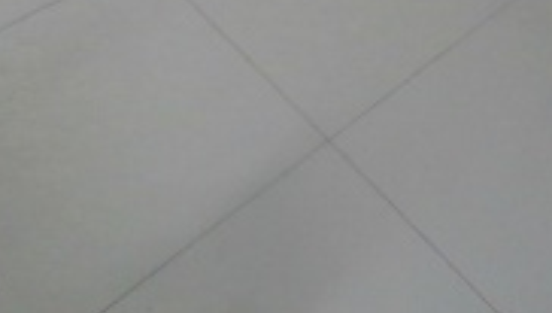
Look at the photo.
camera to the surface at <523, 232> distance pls That's 0.210 metres.
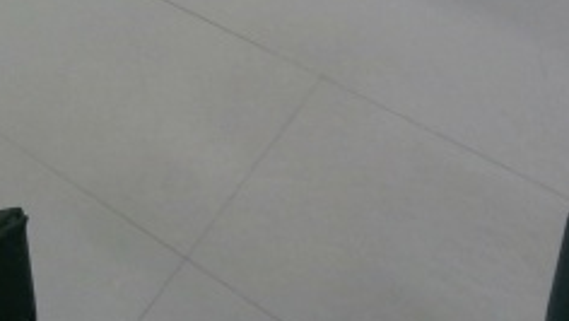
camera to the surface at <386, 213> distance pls That's 0.191 metres.
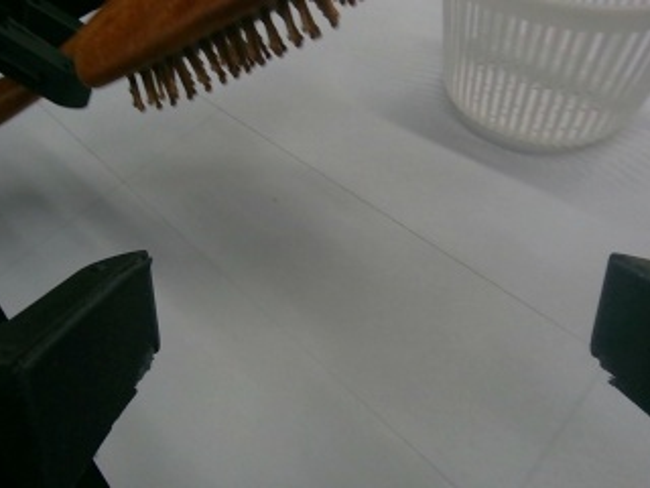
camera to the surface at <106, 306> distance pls That's 0.073 metres.
